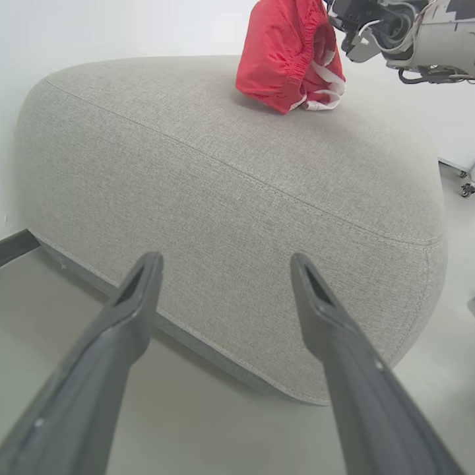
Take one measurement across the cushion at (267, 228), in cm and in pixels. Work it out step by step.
Physical size ≈ 52.4 cm
Opposite edges: (18, 188), (445, 258)
Size in the image = √((445 - 18)² + (258 - 188)²) = 433 px
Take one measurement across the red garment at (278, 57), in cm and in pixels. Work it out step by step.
Physical size ≈ 11.1 cm
Opposite edges: (241, 57), (338, 57)
Size in the image = 338 - 241 = 97 px
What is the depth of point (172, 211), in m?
0.34
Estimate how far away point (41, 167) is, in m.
0.40
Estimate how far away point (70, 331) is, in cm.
48.7
